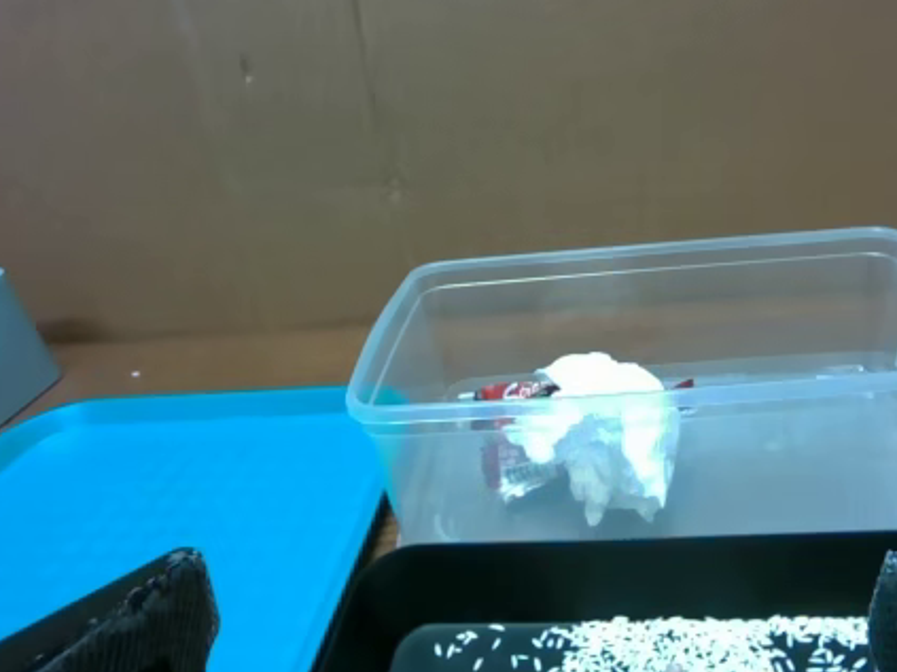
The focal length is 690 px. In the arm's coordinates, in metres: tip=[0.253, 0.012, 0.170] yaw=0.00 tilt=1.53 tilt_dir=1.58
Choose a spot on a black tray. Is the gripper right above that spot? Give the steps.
Black tray: pixel (768, 575)
Where the gripper would land: below the picture
Gap right in the picture ≈ 0.083 m
Gap up in the picture ≈ 0.150 m
Picture right, in the arm's axes = (cos(yaw), sin(yaw)) = (cos(0.00), sin(0.00)) = (1.000, 0.000)
Picture up, in the arm's axes = (-sin(yaw), cos(yaw)) = (0.000, 1.000)
Move = gap right × picture right + gap up × picture up = 0.083 × (1.000, 0.000) + 0.150 × (0.000, 1.000) = (0.083, 0.150) m
New position = tip + move = (0.253, 0.012) + (0.083, 0.150) = (0.336, 0.162) m
Length of the move = √(0.083² + 0.150²) = 0.171 m
Lined up (within 0.02 m)? 0.171 ≥ 0.02, so no
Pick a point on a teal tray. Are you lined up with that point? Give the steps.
Teal tray: pixel (236, 473)
Where the gripper would land: below the picture
Gap right in the picture ≈ -0.217 m
Gap up in the picture ≈ 0.285 m
Picture right, in the arm's axes = (cos(yaw), sin(yaw)) = (cos(0.00), sin(0.00)) = (1.000, 0.000)
Picture up, in the arm's axes = (-sin(yaw), cos(yaw)) = (0.000, 1.000)
Move = gap right × picture right + gap up × picture up = -0.217 × (1.000, 0.000) + 0.285 × (0.000, 1.000) = (-0.217, 0.285) m
New position = tip + move = (0.253, 0.012) + (-0.217, 0.285) = (0.036, 0.297) m
Length of the move = √((-0.217)² + 0.285²) = 0.358 m
Lined up (within 0.02 m)? 0.358 ≥ 0.02, so no
